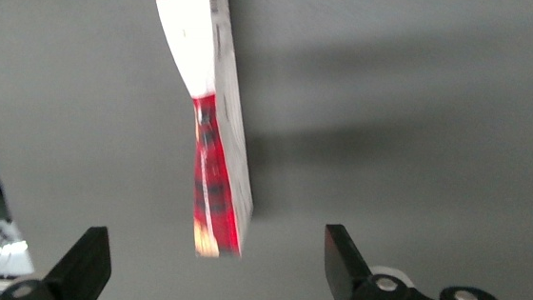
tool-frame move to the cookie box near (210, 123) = Left: 0.011m, up: 0.020m and forward: 0.130m.
